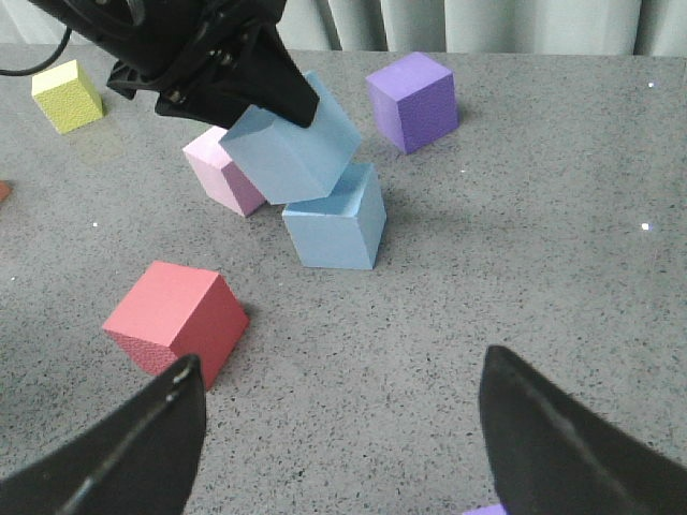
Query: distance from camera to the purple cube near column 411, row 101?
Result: about 469 millimeters
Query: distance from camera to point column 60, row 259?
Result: about 518 millimeters
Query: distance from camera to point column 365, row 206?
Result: about 393 millimeters
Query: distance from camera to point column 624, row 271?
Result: about 363 millimeters
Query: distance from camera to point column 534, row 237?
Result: about 401 millimeters
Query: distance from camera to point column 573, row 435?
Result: about 78 millimeters
